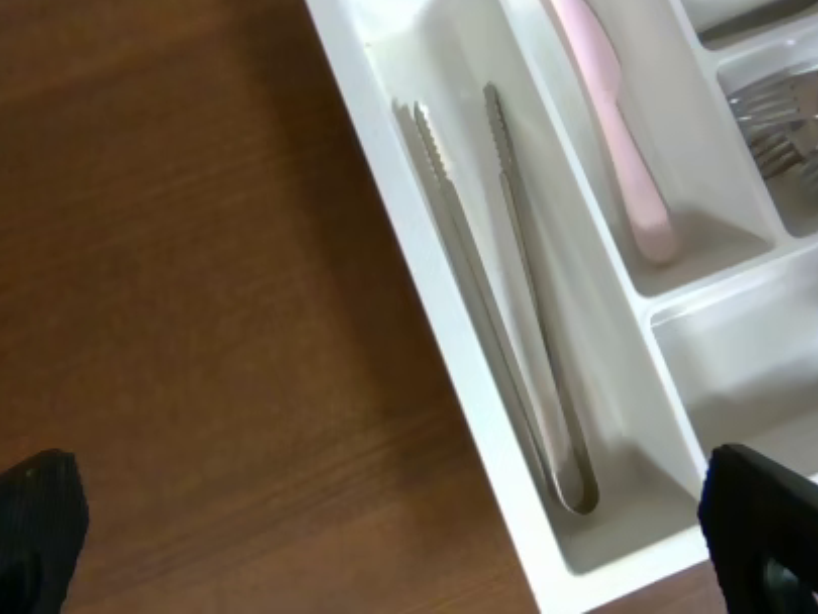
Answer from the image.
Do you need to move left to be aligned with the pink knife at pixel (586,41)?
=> no
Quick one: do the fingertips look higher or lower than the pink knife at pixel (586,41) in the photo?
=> lower
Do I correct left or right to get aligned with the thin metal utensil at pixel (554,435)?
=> right
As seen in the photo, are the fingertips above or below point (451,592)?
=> above
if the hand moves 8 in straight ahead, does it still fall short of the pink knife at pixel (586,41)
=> yes
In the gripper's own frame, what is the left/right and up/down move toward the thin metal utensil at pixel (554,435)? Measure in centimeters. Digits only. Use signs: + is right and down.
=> (8.2, 16.4)
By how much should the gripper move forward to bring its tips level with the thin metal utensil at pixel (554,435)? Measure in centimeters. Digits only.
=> 19.4
